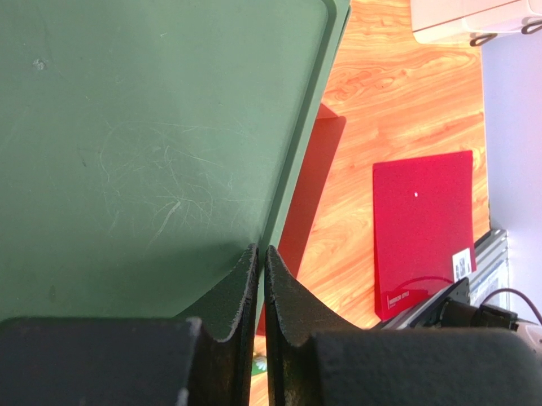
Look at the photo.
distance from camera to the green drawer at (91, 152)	0.119 m
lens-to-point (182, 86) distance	0.135 m
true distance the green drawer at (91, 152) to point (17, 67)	0.031 m
